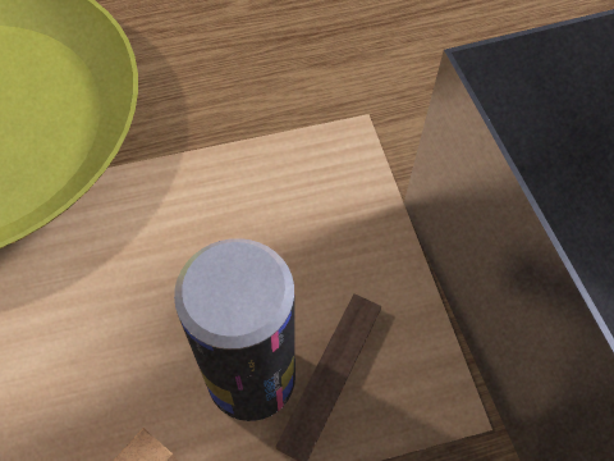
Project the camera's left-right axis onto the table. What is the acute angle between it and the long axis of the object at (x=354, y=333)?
Approximately 63 deg
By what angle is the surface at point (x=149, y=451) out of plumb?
Approximately 90 deg
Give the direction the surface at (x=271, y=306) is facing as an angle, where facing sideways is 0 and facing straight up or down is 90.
Approximately 88 deg
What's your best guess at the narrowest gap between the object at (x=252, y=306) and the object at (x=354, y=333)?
Approximately 0.6 cm
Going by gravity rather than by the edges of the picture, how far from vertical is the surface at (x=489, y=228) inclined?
Approximately 0 deg
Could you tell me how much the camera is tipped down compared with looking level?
Approximately 61 deg
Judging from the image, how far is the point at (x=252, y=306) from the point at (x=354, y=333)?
Approximately 14.2 cm
